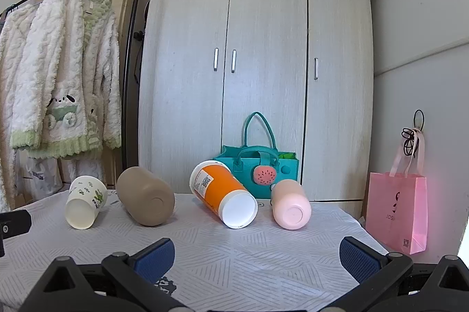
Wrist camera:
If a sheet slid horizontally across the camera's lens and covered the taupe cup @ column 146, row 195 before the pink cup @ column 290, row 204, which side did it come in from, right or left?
Left.
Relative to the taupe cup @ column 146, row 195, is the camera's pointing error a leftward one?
No.
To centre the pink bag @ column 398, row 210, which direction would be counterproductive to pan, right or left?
Left.
